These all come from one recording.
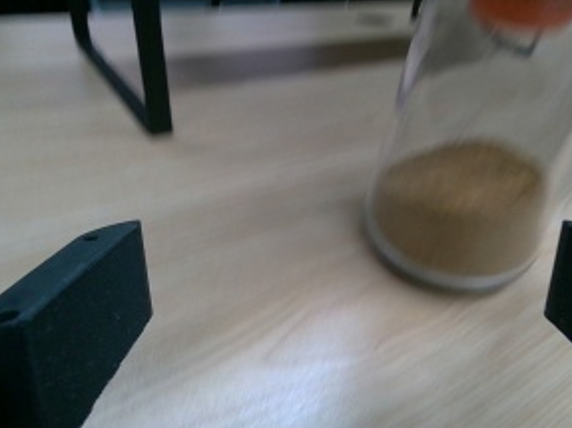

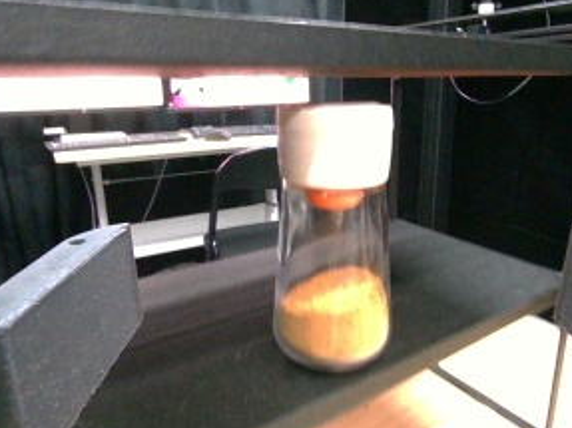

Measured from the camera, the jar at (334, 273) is 0.218 meters away.
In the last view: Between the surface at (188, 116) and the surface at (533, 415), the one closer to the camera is the surface at (533, 415).
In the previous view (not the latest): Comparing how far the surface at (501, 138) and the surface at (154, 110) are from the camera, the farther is the surface at (154, 110).
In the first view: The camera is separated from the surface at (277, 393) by 0.149 meters.
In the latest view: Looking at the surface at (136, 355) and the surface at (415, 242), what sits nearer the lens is the surface at (136, 355).
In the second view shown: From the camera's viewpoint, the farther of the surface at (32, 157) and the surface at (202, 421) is the surface at (32, 157).
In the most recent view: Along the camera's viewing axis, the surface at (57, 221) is 1.783 meters out.
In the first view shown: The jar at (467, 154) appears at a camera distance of 0.168 meters.
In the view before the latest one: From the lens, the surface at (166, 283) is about 0.188 meters away.
